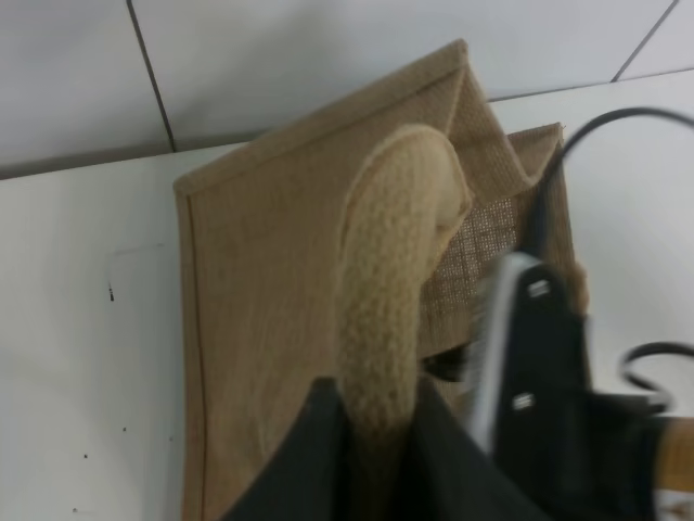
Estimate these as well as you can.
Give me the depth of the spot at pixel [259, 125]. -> around 54.8 cm
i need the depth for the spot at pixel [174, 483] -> around 46.7 cm
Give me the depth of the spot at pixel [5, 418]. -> around 46.4 cm
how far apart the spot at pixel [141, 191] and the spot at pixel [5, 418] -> around 19.1 cm
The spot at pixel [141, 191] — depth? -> around 52.3 cm
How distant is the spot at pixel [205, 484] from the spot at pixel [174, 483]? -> around 3.6 cm
